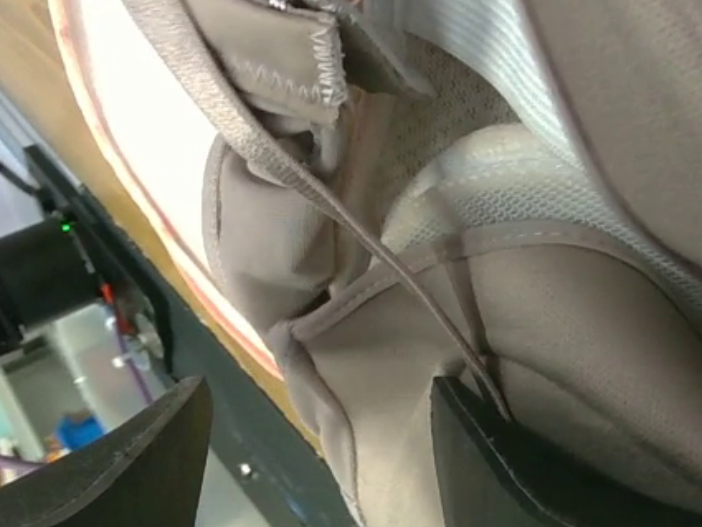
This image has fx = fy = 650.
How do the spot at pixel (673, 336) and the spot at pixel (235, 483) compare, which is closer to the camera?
The spot at pixel (673, 336).
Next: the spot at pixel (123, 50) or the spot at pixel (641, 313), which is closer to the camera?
The spot at pixel (641, 313) sits closer.
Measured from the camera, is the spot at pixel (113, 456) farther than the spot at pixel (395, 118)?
no
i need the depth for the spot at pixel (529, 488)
0.081 m, roughly.
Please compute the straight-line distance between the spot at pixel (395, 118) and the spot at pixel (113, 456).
It's about 0.075 m.
